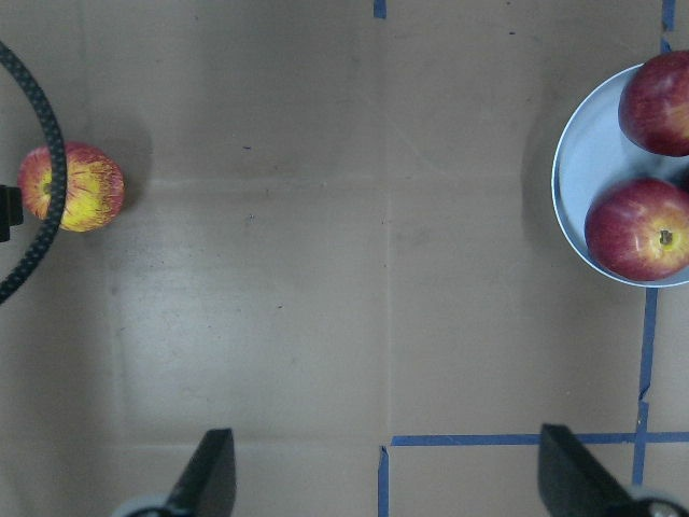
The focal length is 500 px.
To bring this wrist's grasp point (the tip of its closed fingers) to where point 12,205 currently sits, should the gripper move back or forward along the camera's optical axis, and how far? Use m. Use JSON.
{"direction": "forward", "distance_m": 0.106}

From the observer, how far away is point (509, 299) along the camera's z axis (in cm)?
44.3

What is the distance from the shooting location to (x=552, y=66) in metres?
0.414

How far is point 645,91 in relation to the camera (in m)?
0.361

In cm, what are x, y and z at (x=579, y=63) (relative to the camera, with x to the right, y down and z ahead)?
(19.4, -16.4, 41.3)

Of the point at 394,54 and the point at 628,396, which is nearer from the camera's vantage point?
the point at 394,54

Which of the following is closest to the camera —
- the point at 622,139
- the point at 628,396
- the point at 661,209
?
the point at 661,209

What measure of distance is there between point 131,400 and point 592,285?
0.429 metres

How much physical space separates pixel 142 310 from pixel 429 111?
30.7cm

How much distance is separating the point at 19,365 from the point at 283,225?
10.99 inches

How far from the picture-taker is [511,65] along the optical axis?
415 mm

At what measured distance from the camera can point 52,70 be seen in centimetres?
42.3

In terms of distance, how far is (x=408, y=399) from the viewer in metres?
0.458

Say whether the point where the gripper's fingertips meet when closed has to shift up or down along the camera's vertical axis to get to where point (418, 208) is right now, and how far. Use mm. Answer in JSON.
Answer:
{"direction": "up", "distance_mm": 103}

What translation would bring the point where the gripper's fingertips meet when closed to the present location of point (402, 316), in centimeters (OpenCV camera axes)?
(3.8, -0.8, 28.7)

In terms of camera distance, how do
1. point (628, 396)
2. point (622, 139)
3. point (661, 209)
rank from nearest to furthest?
point (661, 209) → point (622, 139) → point (628, 396)

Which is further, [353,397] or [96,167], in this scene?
[353,397]

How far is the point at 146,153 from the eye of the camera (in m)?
0.431

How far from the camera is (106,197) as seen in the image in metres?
0.392

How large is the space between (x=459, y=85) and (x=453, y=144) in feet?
0.159

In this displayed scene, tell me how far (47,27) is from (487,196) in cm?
39.8

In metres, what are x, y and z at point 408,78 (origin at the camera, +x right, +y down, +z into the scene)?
(0.052, -0.152, 0.418)

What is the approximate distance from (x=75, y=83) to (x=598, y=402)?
1.768 ft

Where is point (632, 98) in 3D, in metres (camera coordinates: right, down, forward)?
(0.215, -0.121, 0.373)

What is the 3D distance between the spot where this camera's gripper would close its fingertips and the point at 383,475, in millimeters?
342

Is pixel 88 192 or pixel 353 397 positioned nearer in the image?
pixel 88 192

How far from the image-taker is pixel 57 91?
1.395 feet
